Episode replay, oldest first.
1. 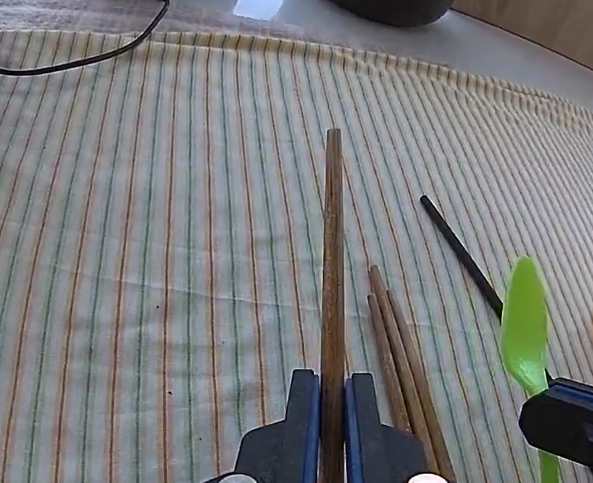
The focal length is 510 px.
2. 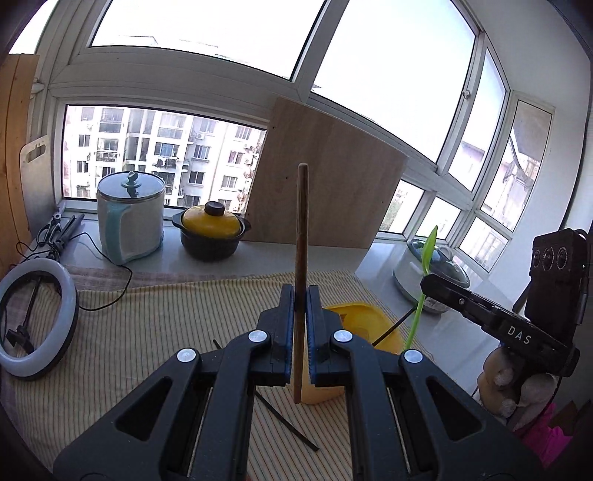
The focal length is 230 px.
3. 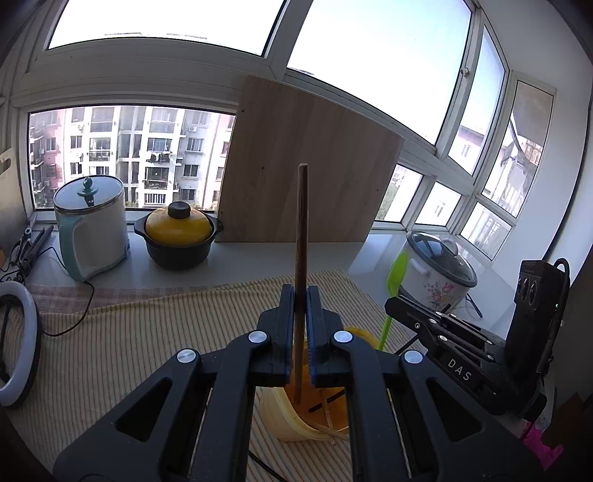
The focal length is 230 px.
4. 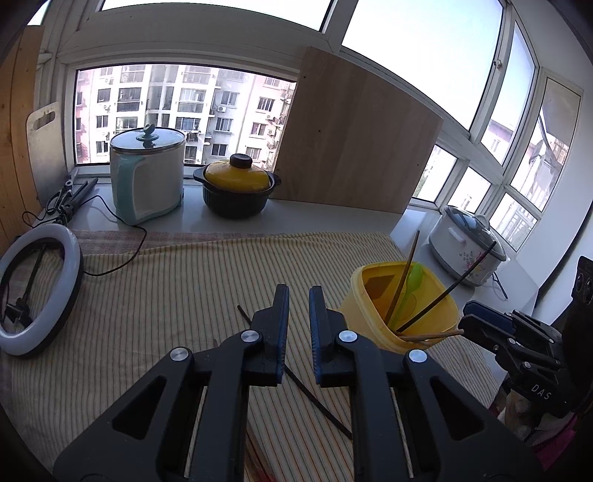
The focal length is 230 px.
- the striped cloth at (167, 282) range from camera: 30.4 cm.
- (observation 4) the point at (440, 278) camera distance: 55.3 cm.
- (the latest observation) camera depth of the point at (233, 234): 44.5 cm.
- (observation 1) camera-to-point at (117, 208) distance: 21.8 cm.
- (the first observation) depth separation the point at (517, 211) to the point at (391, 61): 5.9 cm.
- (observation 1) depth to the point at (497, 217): 29.9 cm.
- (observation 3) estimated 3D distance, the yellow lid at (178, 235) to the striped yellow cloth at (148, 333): 19.7 cm.
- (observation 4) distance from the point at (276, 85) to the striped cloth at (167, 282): 53.4 cm.
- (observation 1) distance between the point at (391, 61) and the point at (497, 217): 15.0 cm.
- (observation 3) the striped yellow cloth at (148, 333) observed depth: 28.7 cm.
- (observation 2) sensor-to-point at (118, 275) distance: 35.9 cm.
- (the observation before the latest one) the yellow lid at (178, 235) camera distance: 40.3 cm.
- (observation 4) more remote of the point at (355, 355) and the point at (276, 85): The point at (276, 85).
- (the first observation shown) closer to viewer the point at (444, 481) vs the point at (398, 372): The point at (444, 481).
